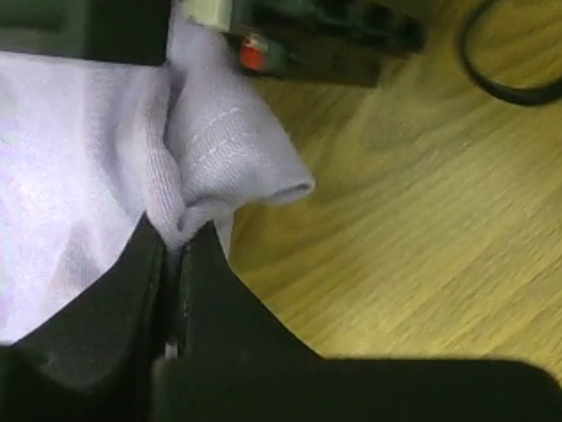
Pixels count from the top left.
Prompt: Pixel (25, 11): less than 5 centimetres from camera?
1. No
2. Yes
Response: 1. No

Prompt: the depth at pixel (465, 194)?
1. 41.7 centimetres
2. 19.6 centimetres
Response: 2. 19.6 centimetres

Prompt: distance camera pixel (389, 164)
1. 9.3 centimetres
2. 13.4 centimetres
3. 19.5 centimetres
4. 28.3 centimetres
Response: 3. 19.5 centimetres

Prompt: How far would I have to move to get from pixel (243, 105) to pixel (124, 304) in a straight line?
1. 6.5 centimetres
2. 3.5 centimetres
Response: 1. 6.5 centimetres

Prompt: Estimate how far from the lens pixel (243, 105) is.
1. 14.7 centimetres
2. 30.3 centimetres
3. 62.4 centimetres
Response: 1. 14.7 centimetres

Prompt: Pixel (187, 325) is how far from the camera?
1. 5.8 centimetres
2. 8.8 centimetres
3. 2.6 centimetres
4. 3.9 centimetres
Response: 2. 8.8 centimetres

